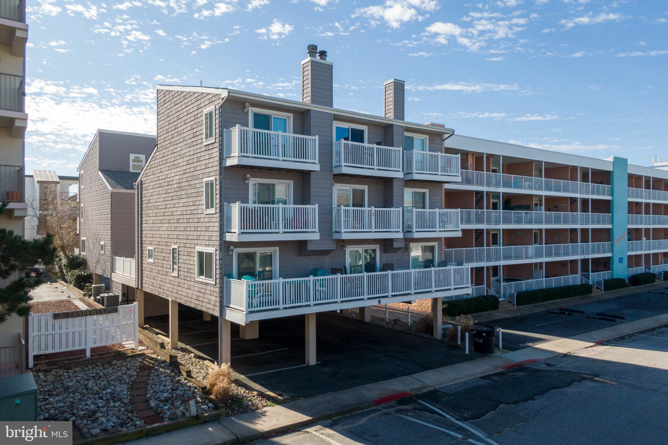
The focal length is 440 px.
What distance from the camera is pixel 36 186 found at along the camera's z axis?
4772cm

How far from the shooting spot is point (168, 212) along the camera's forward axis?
18.8 m

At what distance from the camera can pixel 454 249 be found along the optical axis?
26.0m

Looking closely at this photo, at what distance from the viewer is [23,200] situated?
13688mm

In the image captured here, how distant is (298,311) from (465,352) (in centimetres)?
776

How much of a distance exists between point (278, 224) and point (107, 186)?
1527 cm

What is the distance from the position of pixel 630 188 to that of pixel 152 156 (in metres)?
40.4

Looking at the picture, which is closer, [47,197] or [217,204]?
[217,204]

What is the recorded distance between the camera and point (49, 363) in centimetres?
1427

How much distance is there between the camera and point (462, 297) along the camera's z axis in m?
26.1

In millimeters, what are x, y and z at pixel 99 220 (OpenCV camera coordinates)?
(-14268, -99, 26984)

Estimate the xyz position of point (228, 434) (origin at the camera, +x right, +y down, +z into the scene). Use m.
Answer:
(-2.51, 5.05, 10.57)

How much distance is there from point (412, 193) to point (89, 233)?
21.8 m

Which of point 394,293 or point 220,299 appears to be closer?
point 220,299

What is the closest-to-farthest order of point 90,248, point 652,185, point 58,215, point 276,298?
point 276,298 < point 90,248 < point 58,215 < point 652,185

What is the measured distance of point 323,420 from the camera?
11664 millimetres

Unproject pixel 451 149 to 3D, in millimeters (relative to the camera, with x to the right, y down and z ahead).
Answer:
(7104, -4421, 26703)

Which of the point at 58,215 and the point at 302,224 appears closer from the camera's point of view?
the point at 302,224

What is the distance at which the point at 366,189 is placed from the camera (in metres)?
19.2

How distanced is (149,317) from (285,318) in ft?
24.0

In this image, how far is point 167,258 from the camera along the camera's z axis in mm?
18859

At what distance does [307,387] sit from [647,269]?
41997 millimetres

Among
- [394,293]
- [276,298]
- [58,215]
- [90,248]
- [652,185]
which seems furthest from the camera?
[652,185]
